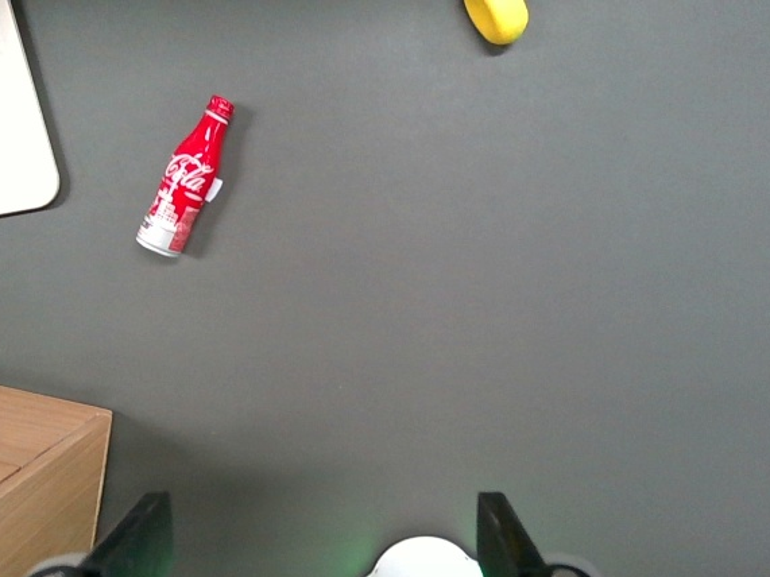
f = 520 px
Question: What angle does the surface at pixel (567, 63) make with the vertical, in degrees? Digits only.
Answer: 90

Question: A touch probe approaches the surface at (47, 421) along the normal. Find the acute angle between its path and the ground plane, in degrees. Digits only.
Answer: 6

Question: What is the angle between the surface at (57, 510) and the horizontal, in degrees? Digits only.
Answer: 85

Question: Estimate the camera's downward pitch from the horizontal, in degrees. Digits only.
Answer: 82

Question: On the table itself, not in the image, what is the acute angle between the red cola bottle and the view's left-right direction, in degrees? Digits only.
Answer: 62

